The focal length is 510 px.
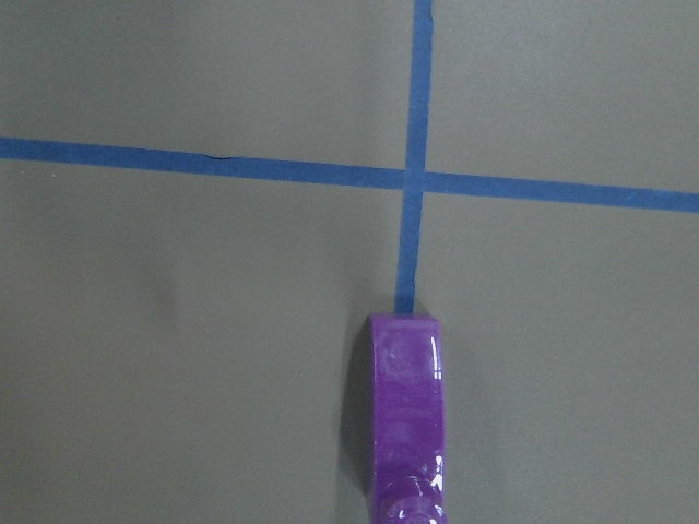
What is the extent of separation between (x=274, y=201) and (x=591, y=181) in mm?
158

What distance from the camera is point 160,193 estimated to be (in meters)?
0.25

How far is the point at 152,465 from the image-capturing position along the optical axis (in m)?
0.25

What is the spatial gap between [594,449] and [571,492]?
0.03 m

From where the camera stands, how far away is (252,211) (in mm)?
248

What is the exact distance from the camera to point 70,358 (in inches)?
9.75

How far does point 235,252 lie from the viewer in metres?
0.25

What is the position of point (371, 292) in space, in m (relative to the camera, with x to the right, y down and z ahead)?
(0.011, 0.013, 0.252)

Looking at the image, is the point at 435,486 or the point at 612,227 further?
the point at 612,227

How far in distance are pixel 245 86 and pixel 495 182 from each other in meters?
0.13

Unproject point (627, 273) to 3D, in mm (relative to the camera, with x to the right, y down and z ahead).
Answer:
(140, 4, 257)

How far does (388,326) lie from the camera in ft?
0.76

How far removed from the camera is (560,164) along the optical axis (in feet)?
0.83

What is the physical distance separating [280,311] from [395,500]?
0.329 feet

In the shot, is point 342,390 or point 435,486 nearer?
point 435,486

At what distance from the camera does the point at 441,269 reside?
9.97 inches

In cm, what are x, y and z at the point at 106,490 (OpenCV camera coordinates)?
(-12.1, 11.2, 25.1)

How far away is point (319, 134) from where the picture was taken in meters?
0.25

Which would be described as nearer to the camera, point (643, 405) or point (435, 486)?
point (435, 486)

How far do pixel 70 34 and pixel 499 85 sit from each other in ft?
0.68

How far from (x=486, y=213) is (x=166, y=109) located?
0.16 meters
